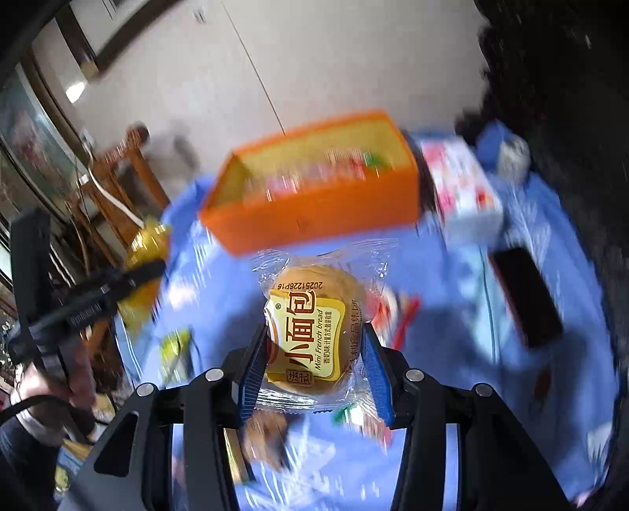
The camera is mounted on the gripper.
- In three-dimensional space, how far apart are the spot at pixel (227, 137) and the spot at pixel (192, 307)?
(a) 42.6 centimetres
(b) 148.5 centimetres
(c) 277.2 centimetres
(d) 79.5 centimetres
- a
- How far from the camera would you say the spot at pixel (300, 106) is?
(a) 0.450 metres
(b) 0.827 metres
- a
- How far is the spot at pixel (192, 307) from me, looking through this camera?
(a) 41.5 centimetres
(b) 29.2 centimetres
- a
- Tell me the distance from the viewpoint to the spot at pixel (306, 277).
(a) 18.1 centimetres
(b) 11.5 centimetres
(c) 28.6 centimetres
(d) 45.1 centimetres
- b
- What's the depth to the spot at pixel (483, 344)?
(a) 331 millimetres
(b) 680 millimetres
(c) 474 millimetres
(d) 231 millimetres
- d
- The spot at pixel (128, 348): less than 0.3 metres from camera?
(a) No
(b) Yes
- a
